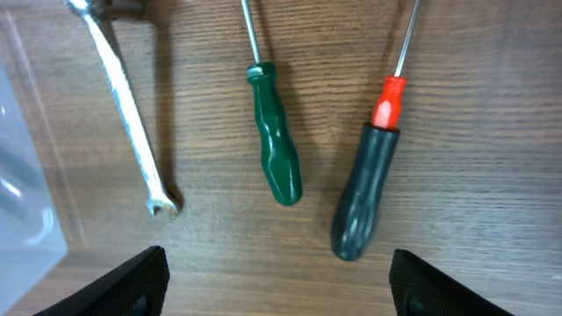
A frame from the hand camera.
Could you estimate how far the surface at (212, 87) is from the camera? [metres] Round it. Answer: The surface at (212, 87) sits about 0.15 metres away.
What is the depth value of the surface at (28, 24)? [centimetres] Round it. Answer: It's roughly 15 centimetres from the lens.
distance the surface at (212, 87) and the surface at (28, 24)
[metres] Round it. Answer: It comes to 0.10 metres.
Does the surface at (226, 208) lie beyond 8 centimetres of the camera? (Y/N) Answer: Y
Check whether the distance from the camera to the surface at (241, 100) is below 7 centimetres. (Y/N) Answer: N
